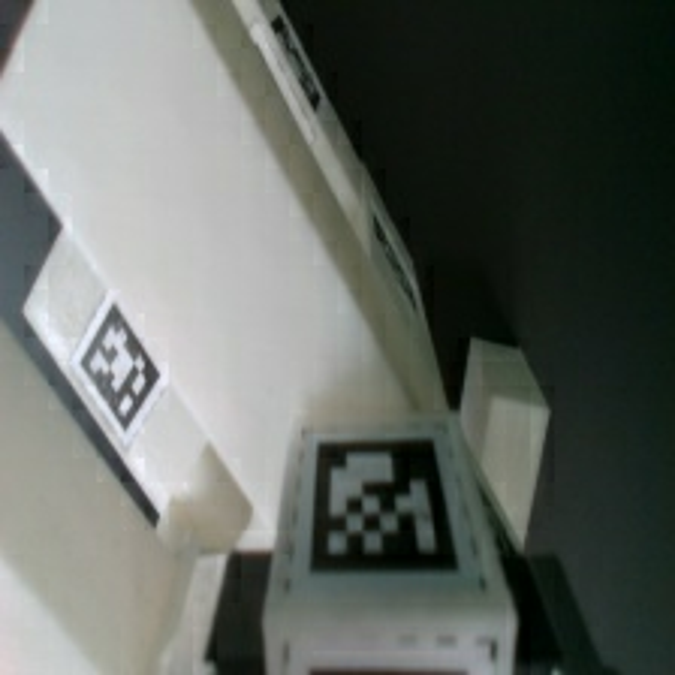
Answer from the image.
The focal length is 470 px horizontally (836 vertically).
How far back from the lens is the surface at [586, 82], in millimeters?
About 171 millimeters.
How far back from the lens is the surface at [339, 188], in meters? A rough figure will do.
It's 0.14 meters away.
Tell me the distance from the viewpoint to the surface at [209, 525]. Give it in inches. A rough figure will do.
Maybe 6 inches.
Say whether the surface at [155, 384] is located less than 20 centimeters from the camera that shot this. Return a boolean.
true
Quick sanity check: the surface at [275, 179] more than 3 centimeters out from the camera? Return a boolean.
true
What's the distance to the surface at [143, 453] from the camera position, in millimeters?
The depth is 168 millimeters.
